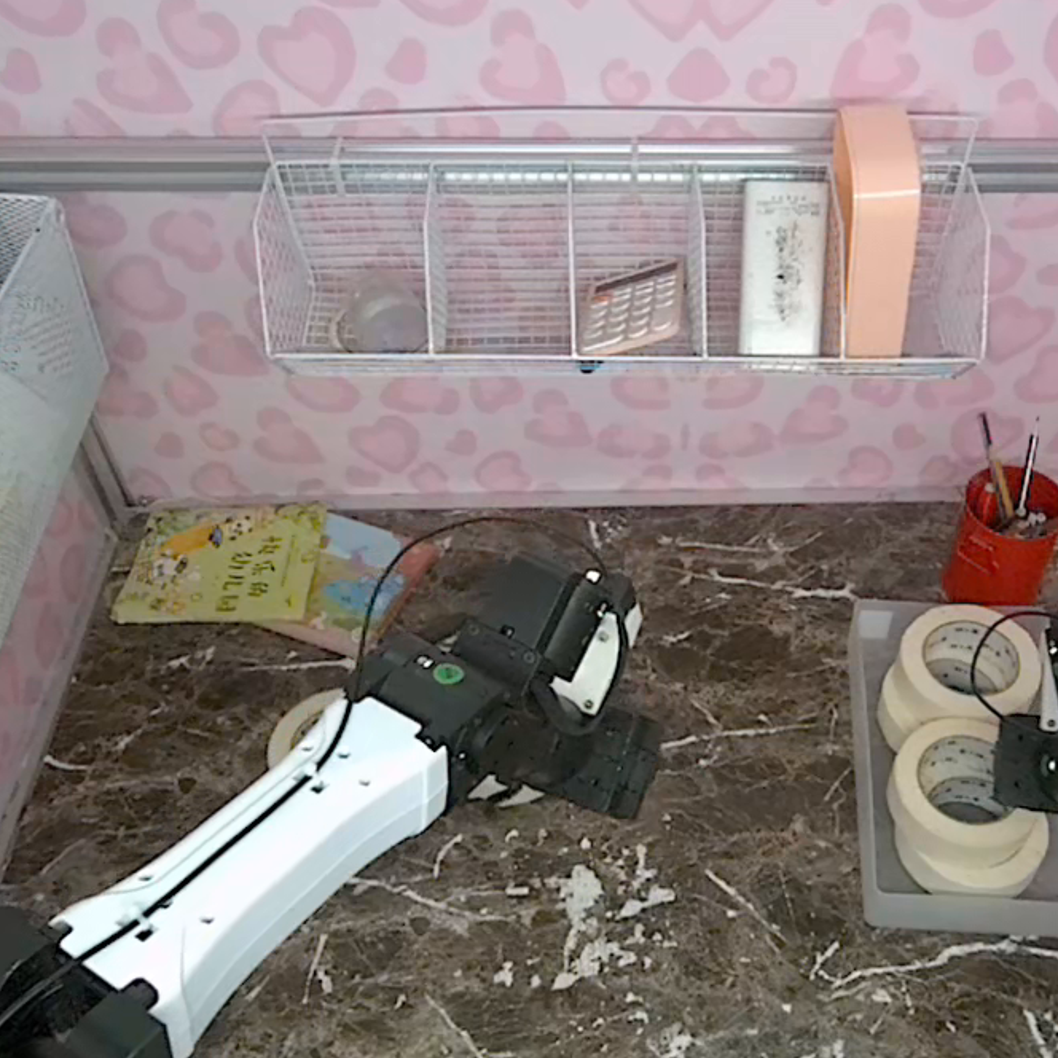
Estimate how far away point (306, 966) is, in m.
0.925
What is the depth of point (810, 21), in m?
0.911
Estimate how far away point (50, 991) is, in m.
0.436
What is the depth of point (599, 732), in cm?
75.3
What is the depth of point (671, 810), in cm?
100.4
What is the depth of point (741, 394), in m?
1.180
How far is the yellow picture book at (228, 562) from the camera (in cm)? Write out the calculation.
Edge pixels: (129, 562), (327, 562)
Real span ≈ 20.2 cm
Span in pixels = 327 - 129 = 198 px
Focal length ≈ 1190 px
Depth = focal length · real span / span in pixels = 1190 · 20.2 / 198 = 121.4 cm
